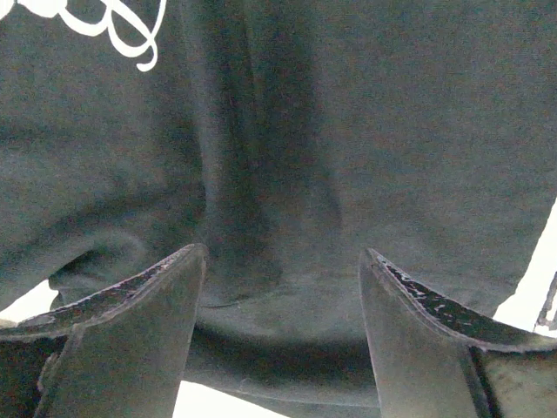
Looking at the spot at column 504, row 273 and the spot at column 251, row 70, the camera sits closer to the spot at column 251, row 70.
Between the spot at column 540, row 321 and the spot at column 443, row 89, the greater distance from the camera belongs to the spot at column 540, row 321.
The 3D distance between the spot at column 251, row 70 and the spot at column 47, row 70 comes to 8.3 centimeters.
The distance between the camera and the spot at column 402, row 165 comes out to 16.3 centimeters.
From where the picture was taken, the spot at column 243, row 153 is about 15.7 centimeters away.
